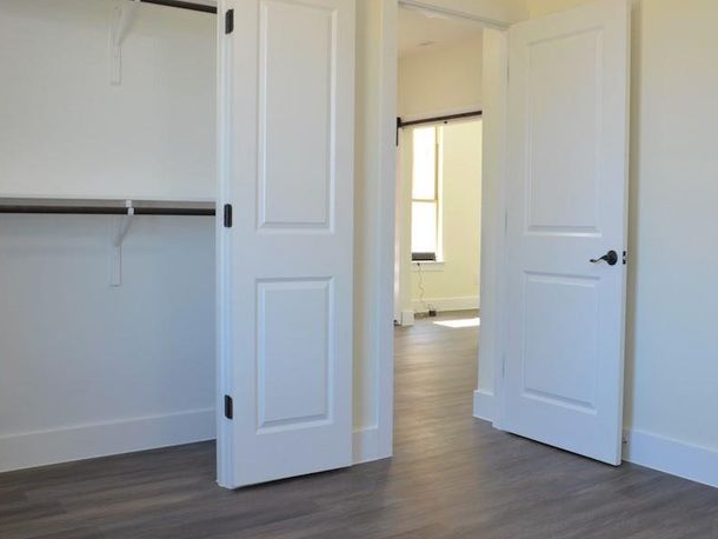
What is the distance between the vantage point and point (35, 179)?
332cm

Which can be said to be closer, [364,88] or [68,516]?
[68,516]

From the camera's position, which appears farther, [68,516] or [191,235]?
[191,235]

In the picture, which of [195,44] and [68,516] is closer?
[68,516]

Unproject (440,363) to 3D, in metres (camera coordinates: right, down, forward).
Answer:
(0.66, 0.75, 5.86)

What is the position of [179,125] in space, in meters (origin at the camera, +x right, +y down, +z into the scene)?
(-0.89, -0.72, 3.66)

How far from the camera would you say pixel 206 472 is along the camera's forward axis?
328cm

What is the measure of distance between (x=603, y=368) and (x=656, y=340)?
276 mm

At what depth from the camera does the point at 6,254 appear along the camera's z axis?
10.8ft

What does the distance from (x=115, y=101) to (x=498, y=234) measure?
2069 mm

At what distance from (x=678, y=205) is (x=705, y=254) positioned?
0.26 meters

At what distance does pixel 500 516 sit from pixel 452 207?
713 centimetres

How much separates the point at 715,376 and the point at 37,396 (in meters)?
3.01

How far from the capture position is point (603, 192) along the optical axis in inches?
132

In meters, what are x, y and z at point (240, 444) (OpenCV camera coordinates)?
(-0.49, 0.72, 3.05)

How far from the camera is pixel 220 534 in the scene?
2.62 meters

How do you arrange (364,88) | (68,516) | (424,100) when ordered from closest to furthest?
(68,516) < (364,88) < (424,100)

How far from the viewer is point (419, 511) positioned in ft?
9.26

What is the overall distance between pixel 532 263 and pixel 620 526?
1.45m

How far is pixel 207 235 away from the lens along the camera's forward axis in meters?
3.75

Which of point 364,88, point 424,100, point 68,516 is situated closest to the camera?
point 68,516

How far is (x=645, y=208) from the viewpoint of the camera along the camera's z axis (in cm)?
337

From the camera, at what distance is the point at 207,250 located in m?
3.76
